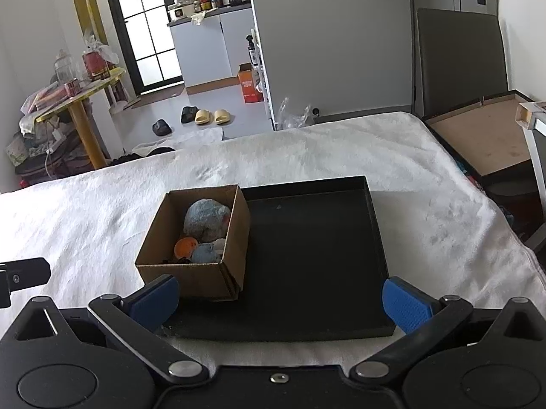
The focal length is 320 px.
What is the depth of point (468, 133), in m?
0.72
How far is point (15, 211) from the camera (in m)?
0.81
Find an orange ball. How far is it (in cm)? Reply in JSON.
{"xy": [184, 247], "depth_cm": 52.0}
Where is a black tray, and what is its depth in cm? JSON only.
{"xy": [313, 261], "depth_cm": 49.4}
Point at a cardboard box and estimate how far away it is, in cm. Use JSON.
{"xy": [186, 275], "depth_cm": 41.7}
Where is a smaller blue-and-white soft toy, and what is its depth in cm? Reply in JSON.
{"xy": [206, 252], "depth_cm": 48.0}
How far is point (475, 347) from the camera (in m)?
0.06
